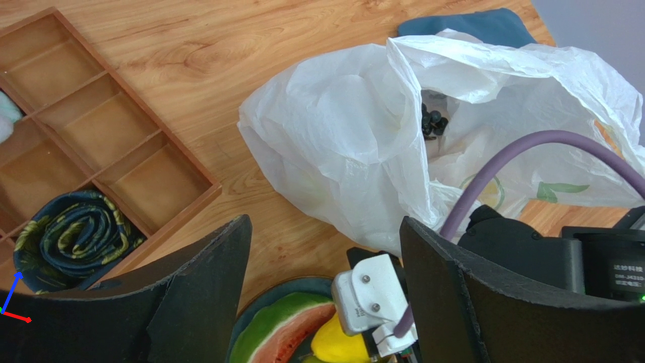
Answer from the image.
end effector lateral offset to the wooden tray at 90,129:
Left by 272mm.
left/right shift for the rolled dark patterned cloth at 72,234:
Left by 245mm.
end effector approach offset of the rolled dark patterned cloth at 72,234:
80mm.
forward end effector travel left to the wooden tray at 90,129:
204mm.
